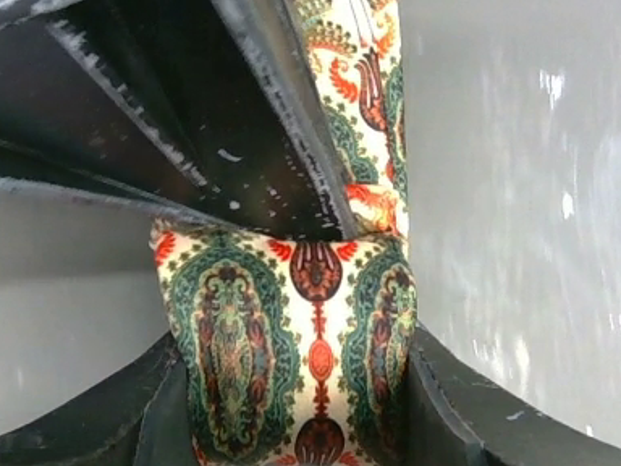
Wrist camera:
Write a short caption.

Ornate patterned cloth at a robot gripper

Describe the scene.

A piece of cream cloth with an ornate green and red print is at the gripper, with part of it extending up beside a scuffed black part. Dark gripper parts show at the bottom on both sides. The background is a plain, shiny grey surface with light reflections.

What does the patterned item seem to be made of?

Printed fabric

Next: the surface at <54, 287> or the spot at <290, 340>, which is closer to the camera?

The spot at <290, 340>.

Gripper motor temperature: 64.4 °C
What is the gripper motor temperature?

The gripper motor temperature is 64.4 °C.

